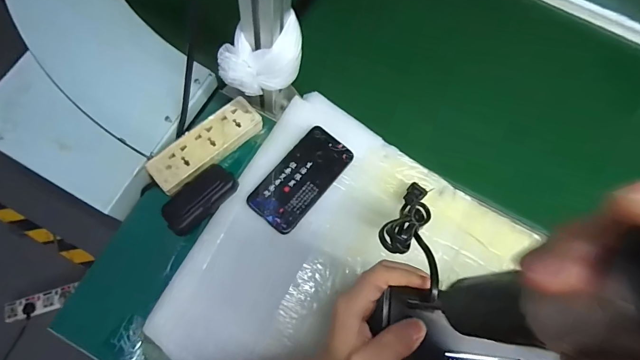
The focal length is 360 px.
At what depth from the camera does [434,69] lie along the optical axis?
782 millimetres

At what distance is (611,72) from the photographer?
64.9cm

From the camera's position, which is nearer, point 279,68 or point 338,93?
point 279,68

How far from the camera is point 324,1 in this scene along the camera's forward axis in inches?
28.71

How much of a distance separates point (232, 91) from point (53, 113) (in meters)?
0.278

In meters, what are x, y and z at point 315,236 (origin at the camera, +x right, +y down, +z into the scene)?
(-0.008, 0.078, 0.488)

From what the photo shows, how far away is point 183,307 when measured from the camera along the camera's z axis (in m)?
0.441

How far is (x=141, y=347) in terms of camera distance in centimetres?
42.8

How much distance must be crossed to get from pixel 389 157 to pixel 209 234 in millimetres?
279

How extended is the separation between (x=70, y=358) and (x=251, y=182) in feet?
4.013

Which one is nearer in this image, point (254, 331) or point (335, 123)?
point (254, 331)

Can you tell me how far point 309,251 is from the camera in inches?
18.98

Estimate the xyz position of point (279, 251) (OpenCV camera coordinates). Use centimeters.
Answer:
(-5.6, 9.7, 47.9)

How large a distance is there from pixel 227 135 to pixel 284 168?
9.3cm

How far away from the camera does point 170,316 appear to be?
1.426 ft

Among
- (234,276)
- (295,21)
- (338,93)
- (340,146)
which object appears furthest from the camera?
(338,93)

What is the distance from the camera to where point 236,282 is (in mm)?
462

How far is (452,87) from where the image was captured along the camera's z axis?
781mm

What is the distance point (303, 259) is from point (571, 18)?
62.3 centimetres

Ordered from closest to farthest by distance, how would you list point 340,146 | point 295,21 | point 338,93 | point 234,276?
1. point 295,21
2. point 234,276
3. point 340,146
4. point 338,93

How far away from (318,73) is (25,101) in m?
0.513

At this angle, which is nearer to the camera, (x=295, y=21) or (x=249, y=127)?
(x=295, y=21)

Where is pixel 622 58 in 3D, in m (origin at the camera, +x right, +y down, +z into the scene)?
(0.485, -0.194, 0.638)
